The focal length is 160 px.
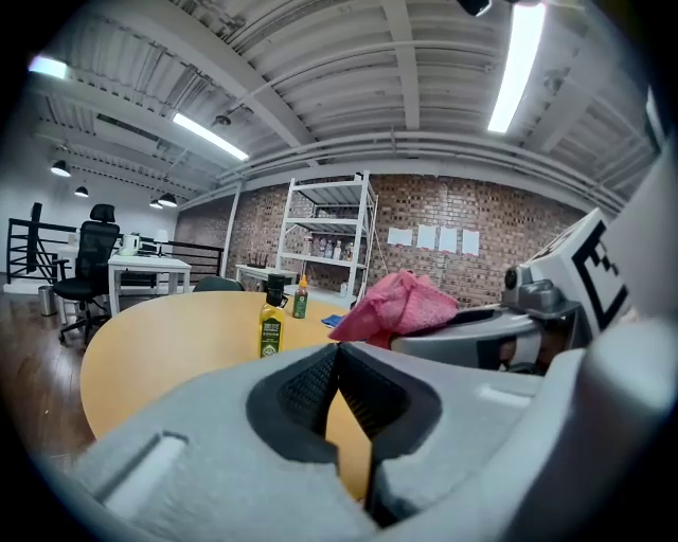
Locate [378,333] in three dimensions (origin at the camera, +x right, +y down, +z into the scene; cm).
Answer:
(3.4, 5.7, 12.6)

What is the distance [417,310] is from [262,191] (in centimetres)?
363.6

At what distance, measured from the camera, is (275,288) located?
27.4 centimetres

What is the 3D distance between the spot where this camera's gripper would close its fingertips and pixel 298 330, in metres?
0.46

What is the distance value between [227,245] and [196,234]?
2.24m

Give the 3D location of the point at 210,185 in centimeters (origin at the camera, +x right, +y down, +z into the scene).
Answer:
(-363.9, -229.9, 355.6)

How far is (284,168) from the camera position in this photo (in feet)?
8.98

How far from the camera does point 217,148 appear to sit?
2.17 m

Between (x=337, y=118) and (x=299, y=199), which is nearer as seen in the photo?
(x=337, y=118)

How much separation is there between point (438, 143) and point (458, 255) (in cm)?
137.6

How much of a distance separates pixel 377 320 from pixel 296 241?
2.56m

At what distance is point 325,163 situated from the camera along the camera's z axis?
8.058 ft

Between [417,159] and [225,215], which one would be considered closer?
[417,159]

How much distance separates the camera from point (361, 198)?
4.932 ft

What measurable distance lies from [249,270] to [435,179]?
284.2 centimetres

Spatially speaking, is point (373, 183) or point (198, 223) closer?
point (373, 183)

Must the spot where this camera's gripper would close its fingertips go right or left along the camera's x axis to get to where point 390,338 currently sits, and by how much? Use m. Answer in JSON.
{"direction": "right", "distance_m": 0.034}

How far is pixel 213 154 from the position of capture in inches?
86.34

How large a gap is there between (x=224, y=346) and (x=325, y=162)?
2911 millimetres

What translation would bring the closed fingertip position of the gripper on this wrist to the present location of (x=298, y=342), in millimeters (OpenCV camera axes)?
(-124, 167, 321)

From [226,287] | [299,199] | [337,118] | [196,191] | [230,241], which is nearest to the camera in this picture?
[226,287]

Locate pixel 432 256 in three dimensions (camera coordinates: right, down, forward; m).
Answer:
(1.145, -0.118, 1.781)

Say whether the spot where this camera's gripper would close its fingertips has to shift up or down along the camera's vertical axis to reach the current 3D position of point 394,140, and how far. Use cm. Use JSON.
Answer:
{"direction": "up", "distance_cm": 154.7}

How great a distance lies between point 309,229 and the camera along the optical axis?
2.27 m

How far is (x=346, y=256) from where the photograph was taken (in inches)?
68.34

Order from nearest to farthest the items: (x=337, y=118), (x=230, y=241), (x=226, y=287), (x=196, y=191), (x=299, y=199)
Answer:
(x=226, y=287) < (x=337, y=118) < (x=299, y=199) < (x=230, y=241) < (x=196, y=191)

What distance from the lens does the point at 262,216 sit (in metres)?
2.88
